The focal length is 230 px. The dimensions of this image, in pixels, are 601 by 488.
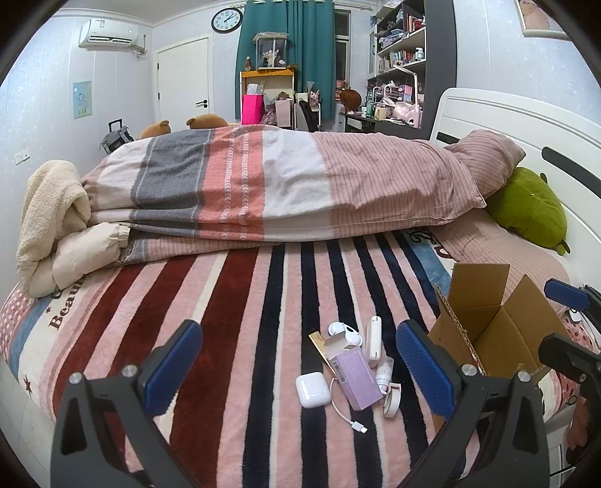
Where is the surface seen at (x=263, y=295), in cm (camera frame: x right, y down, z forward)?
(-6.9, 8.1, 43.5)

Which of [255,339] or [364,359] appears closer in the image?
[364,359]

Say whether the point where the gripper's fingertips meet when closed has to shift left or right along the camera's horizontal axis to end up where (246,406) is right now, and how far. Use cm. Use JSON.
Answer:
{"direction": "left", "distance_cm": 7.1}

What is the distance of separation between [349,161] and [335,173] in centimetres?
6.4

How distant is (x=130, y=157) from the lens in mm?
488

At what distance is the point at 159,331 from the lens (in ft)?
1.113

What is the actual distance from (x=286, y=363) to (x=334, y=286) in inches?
7.73

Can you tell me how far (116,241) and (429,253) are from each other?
2.648ft

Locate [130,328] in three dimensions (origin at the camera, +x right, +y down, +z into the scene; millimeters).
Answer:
(-317, 140, 332)

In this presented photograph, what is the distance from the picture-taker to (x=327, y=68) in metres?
2.032

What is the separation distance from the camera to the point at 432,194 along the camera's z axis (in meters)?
0.514

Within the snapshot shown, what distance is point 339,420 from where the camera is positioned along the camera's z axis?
0.246 m

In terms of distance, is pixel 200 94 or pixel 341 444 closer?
pixel 341 444

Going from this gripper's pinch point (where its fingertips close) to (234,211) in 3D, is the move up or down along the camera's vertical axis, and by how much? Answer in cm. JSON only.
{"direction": "up", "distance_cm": 13.5}

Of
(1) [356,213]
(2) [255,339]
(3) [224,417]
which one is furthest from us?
(1) [356,213]

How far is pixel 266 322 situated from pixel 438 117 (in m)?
1.544

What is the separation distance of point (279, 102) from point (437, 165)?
2246 mm

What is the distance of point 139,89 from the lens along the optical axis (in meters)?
1.842

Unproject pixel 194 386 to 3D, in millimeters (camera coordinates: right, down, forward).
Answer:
(-153, 193, 269)

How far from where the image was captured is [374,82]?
198.6cm

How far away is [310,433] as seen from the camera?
0.758 feet

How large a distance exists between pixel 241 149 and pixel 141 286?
442mm

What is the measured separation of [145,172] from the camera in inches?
19.37

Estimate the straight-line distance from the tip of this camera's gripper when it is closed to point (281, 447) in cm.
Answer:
22.3

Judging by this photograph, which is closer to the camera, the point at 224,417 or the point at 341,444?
the point at 341,444

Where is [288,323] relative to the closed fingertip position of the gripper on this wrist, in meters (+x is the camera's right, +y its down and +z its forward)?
(-0.018, 0.085, 0.252)

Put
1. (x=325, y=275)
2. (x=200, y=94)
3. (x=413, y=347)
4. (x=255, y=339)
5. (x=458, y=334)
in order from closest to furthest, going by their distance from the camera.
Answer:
(x=413, y=347) < (x=458, y=334) < (x=255, y=339) < (x=325, y=275) < (x=200, y=94)
